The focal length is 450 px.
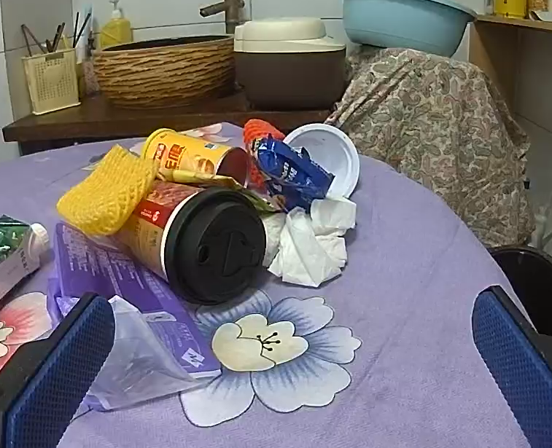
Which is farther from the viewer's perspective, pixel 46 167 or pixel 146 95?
pixel 146 95

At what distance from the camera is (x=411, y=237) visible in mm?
408

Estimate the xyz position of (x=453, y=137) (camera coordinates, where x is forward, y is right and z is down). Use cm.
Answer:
(89.5, 38.2, -18.0)

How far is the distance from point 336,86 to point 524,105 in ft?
2.525

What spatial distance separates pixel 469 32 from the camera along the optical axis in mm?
1224

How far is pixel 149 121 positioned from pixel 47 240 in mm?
588

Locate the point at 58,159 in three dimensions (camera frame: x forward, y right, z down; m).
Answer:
(0.613, -0.328, -0.089)

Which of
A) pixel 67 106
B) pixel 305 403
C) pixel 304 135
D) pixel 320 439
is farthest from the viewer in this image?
pixel 67 106

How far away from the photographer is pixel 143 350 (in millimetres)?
244

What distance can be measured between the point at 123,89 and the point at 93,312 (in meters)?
0.949

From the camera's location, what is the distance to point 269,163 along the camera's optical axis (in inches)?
13.06

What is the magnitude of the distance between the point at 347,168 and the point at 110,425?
35.0cm

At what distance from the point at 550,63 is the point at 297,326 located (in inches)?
47.26

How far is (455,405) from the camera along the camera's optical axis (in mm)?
237

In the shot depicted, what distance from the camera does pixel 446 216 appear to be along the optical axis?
441 mm

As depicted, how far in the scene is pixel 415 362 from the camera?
10.71 inches

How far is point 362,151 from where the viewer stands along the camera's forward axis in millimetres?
917

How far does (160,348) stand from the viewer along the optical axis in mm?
250

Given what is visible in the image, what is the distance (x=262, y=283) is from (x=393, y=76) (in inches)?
25.75

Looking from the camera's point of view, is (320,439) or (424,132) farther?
(424,132)

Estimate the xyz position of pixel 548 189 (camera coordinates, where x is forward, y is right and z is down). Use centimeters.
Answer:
(113.4, 79.5, -7.9)

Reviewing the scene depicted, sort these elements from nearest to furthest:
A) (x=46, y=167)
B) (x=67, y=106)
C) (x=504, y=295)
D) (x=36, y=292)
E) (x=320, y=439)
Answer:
1. (x=504, y=295)
2. (x=320, y=439)
3. (x=36, y=292)
4. (x=46, y=167)
5. (x=67, y=106)
